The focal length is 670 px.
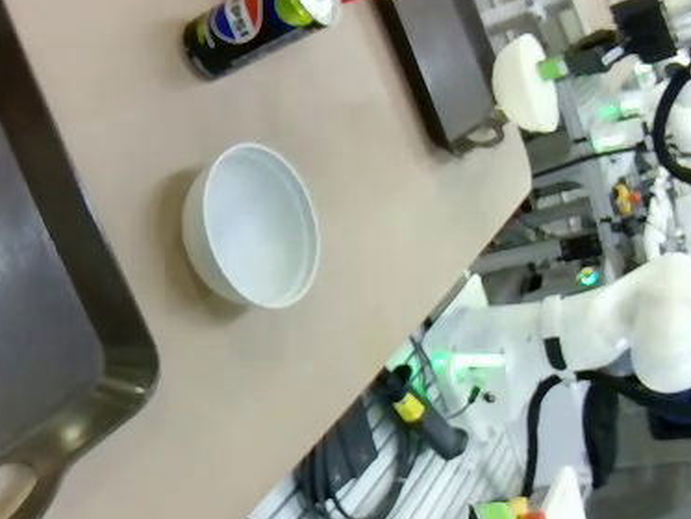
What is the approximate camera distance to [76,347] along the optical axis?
1.260ft

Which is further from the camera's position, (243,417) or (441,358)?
(441,358)

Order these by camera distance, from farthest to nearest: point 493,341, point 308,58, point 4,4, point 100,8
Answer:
point 493,341
point 308,58
point 100,8
point 4,4

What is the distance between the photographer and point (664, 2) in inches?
24.20

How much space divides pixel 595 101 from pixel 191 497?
2035 millimetres

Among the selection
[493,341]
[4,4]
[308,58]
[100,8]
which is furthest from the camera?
[493,341]

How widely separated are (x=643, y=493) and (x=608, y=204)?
1.863m

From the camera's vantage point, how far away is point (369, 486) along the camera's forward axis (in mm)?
813

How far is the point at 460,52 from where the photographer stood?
0.860 meters

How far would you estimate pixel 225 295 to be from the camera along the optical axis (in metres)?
0.446

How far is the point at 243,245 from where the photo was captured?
19.11 inches

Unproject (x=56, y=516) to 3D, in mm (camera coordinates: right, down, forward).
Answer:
(-165, 150, 345)

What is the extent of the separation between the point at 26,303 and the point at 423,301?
0.429 meters

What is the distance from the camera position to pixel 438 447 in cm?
89.1

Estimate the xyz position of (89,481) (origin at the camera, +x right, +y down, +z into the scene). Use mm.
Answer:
(-154, 137, 376)

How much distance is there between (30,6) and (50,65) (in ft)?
0.143

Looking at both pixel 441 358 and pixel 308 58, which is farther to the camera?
pixel 441 358

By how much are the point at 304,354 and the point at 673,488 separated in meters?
3.163

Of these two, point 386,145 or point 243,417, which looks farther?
point 386,145

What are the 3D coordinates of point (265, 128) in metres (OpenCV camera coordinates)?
(-0.067, -0.114, 0.574)

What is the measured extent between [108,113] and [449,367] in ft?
2.162

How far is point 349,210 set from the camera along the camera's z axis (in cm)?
65.3

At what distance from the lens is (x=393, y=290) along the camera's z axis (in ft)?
2.205
